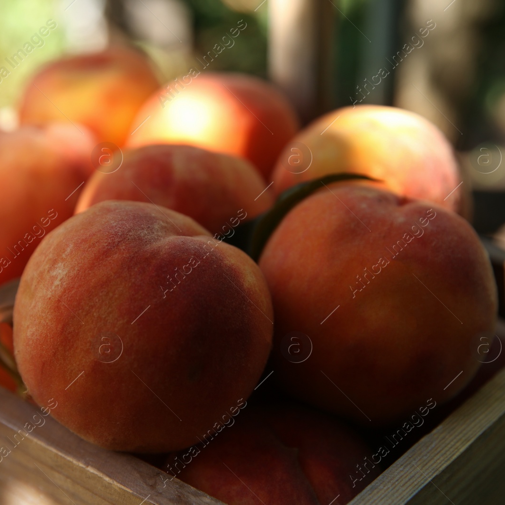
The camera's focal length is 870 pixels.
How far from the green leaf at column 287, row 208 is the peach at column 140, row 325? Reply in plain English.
It's about 89 mm.
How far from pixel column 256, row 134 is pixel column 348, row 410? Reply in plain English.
It's about 152 mm.
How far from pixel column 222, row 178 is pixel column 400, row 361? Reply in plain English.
It's about 94 mm.
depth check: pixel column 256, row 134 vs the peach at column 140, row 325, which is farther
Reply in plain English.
Pixel column 256, row 134 is further away.
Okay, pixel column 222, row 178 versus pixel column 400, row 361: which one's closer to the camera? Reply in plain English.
That would be pixel column 400, row 361.
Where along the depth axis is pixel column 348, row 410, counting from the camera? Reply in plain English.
Roughly 264 mm from the viewpoint.
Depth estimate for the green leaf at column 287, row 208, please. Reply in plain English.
About 296 mm.
